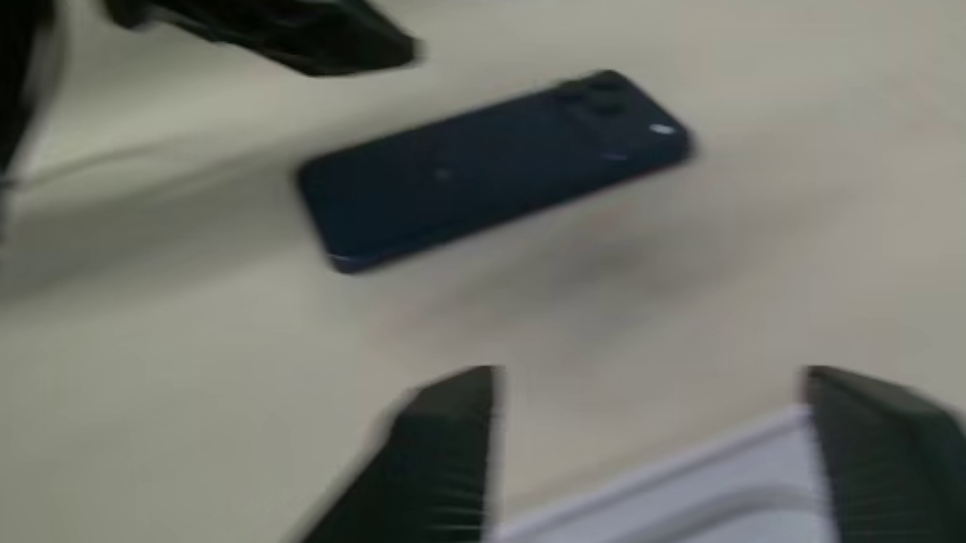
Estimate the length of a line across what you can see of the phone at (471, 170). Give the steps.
Physical size ≈ 14.7 cm
Edges: (313, 222), (661, 109)
Size in the image = √((661 − 313)² + (222 − 109)²) = 366 px
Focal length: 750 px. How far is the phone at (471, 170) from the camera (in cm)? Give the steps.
Distance = focal length × physical size / size in the image = 750 × 14.7 / 366 = 30.1 cm
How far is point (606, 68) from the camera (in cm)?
34.6
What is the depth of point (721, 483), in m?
0.188
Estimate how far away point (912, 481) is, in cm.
7.2
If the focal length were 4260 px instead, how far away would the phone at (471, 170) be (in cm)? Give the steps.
Distance = focal length × physical size / size in the image = 4260 × 14.7 / 366 = 171.1 cm
